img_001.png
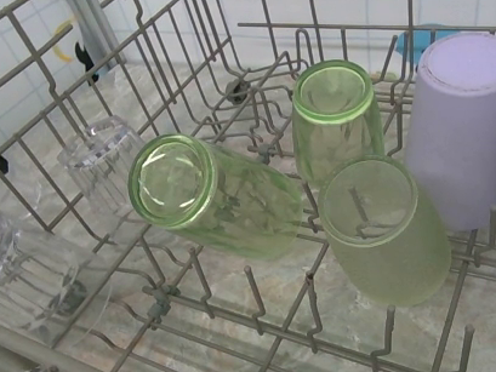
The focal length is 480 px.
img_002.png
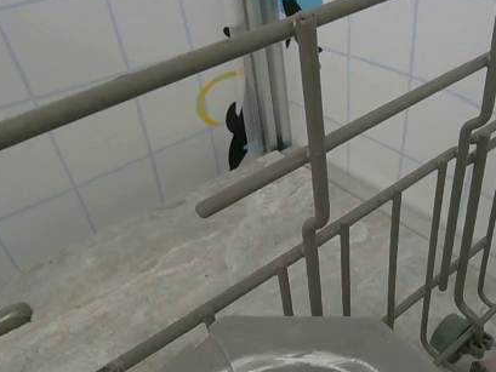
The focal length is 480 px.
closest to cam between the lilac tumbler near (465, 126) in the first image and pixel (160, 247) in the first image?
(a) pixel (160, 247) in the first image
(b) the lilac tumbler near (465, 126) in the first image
(b)
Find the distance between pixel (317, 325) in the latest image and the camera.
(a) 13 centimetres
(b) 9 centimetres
(b)
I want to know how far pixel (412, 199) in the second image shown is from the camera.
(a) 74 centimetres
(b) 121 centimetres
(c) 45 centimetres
(c)
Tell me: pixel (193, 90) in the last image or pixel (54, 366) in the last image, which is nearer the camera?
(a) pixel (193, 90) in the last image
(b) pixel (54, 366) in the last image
(b)
